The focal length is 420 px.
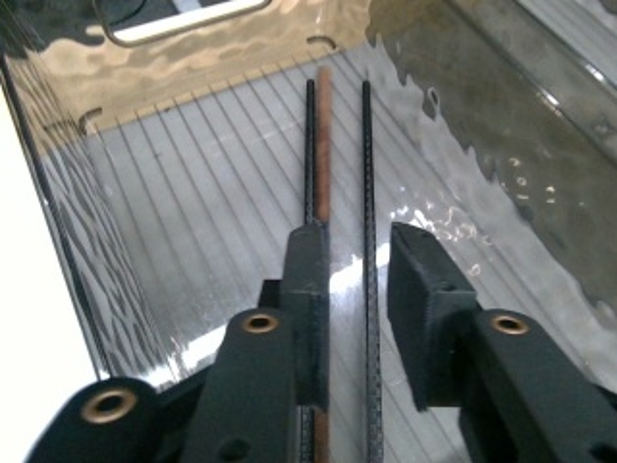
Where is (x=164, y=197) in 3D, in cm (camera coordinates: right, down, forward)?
(-6.8, -1.6, 20.1)

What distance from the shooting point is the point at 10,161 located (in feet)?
0.676

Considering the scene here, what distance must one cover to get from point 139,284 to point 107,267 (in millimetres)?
43

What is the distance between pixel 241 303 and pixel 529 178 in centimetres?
12.6

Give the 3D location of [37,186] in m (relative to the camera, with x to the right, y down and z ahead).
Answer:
(-0.072, -0.012, 0.113)

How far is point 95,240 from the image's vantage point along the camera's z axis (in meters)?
0.142

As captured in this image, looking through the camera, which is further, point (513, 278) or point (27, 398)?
point (513, 278)

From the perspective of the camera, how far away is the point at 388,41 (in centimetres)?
20.3

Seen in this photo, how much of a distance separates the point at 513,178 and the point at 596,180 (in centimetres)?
3.4

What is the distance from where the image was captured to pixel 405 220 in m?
0.197

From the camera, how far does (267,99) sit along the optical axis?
0.752 feet

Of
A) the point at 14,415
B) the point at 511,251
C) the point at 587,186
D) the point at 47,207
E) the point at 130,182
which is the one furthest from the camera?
the point at 130,182

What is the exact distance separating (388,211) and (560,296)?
81 mm

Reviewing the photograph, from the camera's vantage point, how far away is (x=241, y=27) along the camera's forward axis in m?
0.222

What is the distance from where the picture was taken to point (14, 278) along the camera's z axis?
181 millimetres

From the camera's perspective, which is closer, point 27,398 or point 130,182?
point 27,398

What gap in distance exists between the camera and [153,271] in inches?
7.28
